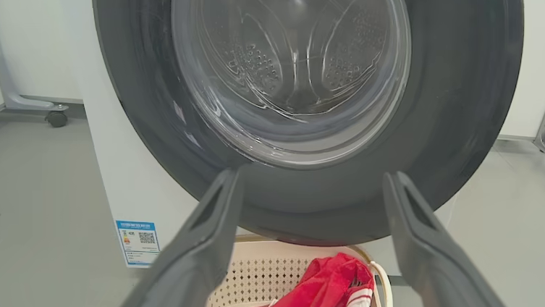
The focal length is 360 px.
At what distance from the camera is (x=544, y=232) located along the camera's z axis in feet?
2.566

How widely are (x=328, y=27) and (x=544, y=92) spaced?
0.913 meters

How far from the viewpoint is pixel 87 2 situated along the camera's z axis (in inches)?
17.61

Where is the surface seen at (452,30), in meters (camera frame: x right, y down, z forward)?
(0.157, -0.107, 0.286)

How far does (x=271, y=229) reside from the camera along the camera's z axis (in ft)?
1.509

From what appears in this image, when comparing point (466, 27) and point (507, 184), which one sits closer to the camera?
point (466, 27)

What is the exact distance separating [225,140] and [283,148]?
0.269ft

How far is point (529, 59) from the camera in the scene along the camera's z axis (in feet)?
3.046

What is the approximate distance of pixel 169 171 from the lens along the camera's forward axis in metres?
0.521

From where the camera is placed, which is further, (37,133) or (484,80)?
(37,133)

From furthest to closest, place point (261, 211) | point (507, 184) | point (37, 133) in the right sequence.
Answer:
1. point (37, 133)
2. point (507, 184)
3. point (261, 211)

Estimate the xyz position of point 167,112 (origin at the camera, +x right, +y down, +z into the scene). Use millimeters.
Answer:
(-138, -55, 494)

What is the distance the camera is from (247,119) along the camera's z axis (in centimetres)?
52.3

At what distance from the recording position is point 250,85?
0.519 m

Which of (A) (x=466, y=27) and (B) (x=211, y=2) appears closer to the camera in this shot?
(A) (x=466, y=27)

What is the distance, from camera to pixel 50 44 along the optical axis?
105.1 cm

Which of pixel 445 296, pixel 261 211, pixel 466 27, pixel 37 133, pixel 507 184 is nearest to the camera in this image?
pixel 445 296

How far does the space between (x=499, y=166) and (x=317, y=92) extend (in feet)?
2.748

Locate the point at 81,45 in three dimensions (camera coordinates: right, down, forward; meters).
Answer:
(-0.246, -0.140, 0.480)

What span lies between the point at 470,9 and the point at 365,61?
203mm

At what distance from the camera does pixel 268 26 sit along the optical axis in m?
0.482

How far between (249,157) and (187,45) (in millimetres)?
173

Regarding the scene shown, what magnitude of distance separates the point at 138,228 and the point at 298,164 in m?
0.321
